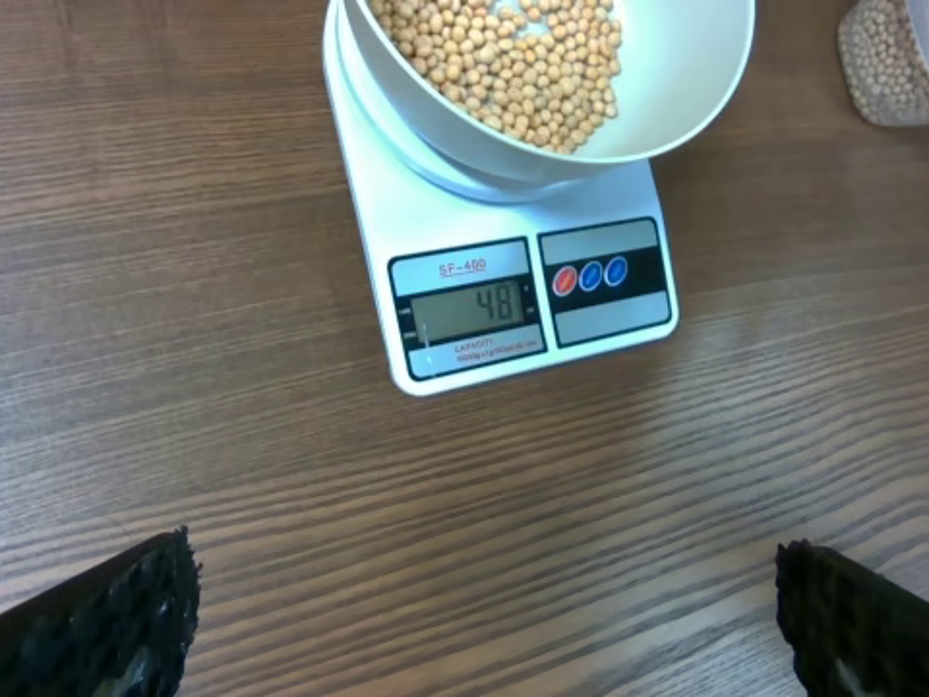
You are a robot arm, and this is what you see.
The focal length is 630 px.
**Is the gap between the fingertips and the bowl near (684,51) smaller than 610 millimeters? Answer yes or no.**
yes

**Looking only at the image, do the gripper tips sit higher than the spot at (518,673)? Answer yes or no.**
yes

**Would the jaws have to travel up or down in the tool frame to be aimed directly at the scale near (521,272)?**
down

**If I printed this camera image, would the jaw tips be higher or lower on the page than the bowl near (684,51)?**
lower

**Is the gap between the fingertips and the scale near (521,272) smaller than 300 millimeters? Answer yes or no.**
yes

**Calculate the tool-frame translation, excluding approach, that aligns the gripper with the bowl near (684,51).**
80 millimeters right and 69 millimeters up

